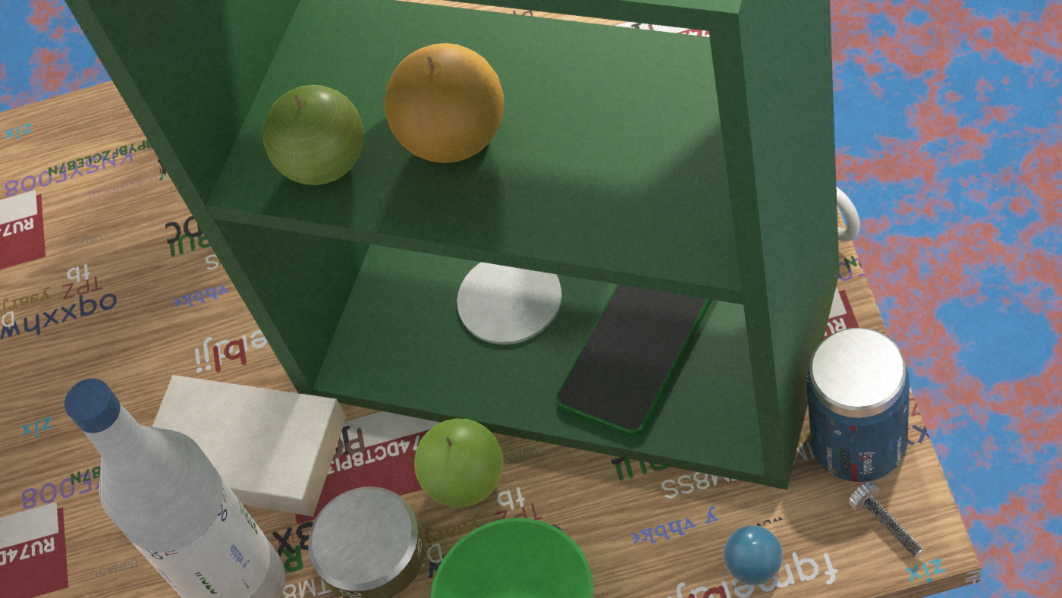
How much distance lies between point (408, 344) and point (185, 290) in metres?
0.222

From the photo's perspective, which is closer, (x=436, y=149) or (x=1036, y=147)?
(x=436, y=149)

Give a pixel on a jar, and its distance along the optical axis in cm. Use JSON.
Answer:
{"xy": [858, 404], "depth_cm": 118.0}

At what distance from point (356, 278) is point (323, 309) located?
6.4cm

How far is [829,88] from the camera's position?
1.160m

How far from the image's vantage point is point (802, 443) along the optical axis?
1.300m

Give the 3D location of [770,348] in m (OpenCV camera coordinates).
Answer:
(0.155, 0.032, 1.105)

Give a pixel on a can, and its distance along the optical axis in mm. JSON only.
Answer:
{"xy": [367, 544], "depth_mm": 1279}

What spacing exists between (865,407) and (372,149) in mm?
383

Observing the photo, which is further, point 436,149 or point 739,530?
point 739,530

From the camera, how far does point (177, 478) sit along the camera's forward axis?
1.137m

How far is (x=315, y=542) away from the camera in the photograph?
128.8 centimetres

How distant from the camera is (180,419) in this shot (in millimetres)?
1369

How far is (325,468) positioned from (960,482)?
3.657ft

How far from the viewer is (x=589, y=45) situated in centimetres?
118.0

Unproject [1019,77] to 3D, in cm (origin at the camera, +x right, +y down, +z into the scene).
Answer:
(72.0, -32.7, 251.8)

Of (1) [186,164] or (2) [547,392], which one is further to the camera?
(2) [547,392]

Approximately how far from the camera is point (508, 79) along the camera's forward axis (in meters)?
1.176

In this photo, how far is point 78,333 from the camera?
1.472 m
